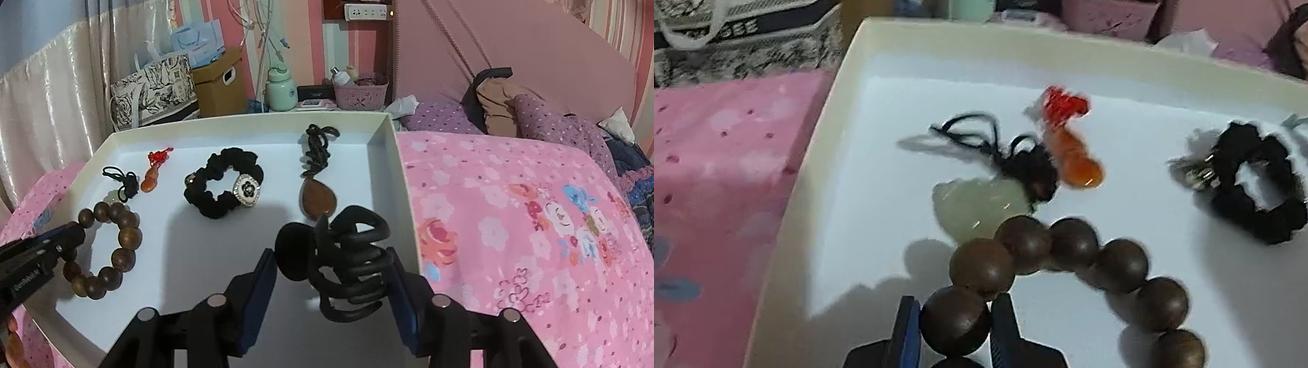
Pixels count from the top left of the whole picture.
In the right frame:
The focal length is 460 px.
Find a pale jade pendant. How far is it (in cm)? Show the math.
Location: (973, 207)
Edge pixels: (934, 217), (1026, 195)
Size in pixels = √((1026 - 934)² + (217 - 195)²) = 95 px
True size ≈ 3.5 cm
Distance = focal length · true size / size in pixels = 460 · 3.5 / 95 = 16.9 cm
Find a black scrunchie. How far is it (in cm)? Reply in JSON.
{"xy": [1262, 185], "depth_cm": 19.3}
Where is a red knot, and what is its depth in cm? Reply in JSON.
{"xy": [1065, 106], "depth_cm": 19.8}
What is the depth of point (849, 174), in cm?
18.3
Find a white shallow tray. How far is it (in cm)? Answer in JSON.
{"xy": [836, 111], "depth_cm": 17.1}
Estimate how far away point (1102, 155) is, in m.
0.198
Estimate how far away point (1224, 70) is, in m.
0.205
